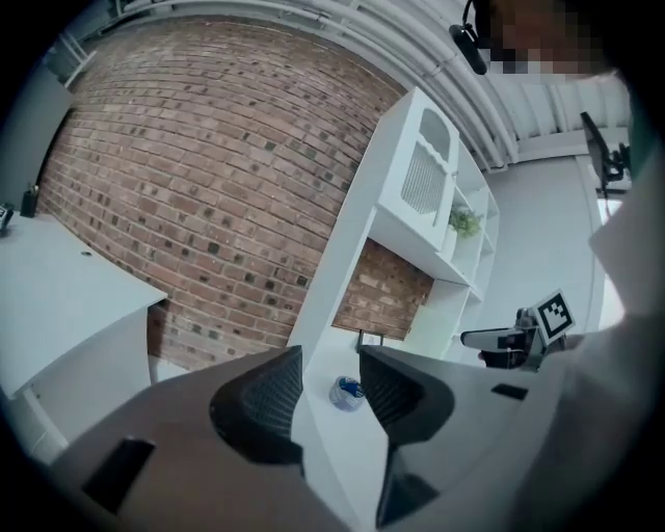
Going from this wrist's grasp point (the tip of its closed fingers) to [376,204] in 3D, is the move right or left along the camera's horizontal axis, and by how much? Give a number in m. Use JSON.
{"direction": "right", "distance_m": 0.107}

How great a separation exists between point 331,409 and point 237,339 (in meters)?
0.518

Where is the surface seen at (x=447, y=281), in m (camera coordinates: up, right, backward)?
(-0.083, 0.669, -0.795)

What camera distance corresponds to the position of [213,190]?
0.496 m

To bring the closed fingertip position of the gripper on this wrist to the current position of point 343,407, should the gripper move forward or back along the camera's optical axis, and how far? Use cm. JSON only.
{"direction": "forward", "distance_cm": 20.2}

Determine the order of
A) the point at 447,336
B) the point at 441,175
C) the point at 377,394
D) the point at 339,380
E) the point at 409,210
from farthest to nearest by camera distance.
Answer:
the point at 447,336 > the point at 441,175 > the point at 409,210 > the point at 339,380 > the point at 377,394

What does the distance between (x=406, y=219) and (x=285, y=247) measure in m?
0.465

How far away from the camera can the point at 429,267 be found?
723mm

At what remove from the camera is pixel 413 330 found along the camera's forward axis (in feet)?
2.671

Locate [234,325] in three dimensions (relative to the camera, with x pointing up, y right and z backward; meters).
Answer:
(-0.256, -0.424, -0.593)

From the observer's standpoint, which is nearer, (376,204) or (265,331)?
(376,204)

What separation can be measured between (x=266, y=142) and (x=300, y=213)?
13.81 inches

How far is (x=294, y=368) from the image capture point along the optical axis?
3.35 inches

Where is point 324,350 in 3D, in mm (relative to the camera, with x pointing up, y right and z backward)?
(-372, -34, -647)

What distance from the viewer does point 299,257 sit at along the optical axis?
65.8cm

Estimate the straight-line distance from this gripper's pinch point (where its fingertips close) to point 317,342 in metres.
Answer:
0.322

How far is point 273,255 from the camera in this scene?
61.8cm

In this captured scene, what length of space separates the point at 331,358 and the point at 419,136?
0.960 meters

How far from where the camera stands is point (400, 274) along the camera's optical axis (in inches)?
34.34

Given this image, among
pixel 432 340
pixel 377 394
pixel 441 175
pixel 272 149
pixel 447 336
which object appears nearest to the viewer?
pixel 377 394

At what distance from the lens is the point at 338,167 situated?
0.660m

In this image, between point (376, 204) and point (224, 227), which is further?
point (224, 227)

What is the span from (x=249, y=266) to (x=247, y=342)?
0.349 m

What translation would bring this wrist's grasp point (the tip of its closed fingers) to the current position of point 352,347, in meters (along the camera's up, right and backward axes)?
(-0.337, 0.090, -0.596)

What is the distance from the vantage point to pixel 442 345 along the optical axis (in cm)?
63.4

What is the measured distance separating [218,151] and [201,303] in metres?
0.637

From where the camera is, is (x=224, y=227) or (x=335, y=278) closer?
(x=335, y=278)
